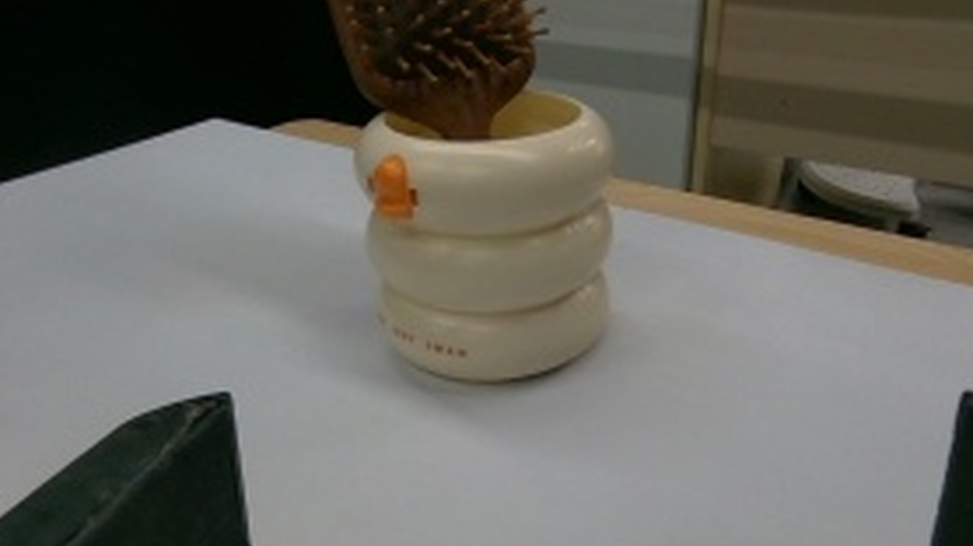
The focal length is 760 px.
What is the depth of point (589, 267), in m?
0.305
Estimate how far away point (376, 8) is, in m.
0.287
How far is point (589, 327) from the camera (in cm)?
32.1
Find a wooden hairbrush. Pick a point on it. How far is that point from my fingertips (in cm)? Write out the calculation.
Where the fingertips would meet: pixel (583, 418), depth ≈ 11.2 cm
Wooden hairbrush: pixel (435, 22), depth ≈ 29.3 cm
Ahead = object depth − fingertip depth = 29.3 − 11.2 = 18.1 cm
Right of the fingertips ≈ -4.3 cm
Down from the fingertips ≈ -14.2 cm
Distance = √(ahead² + right² + down²) = √(18.1² + (-4.3)² + (-14.2)²) = 23.4 cm
